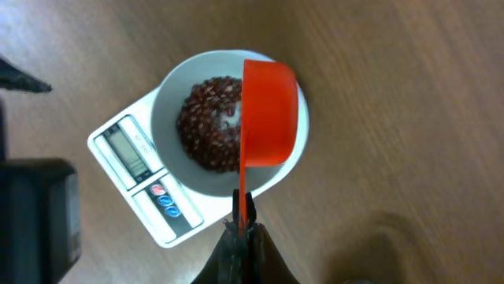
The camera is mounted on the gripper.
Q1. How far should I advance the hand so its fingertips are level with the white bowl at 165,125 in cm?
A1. around 14.1 cm

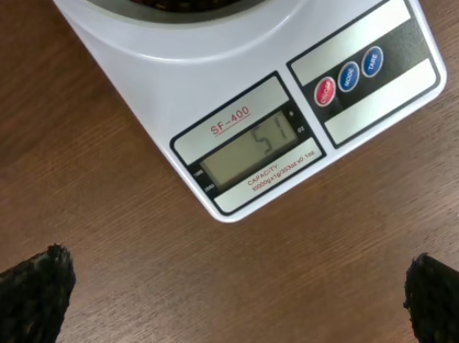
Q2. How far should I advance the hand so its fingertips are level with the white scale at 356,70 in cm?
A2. around 11.5 cm

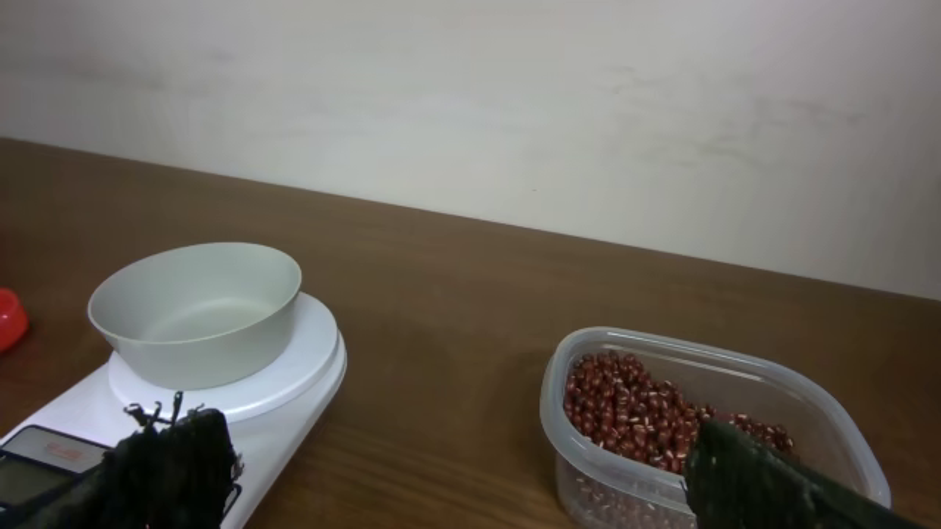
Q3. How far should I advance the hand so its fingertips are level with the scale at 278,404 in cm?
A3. around 15.6 cm

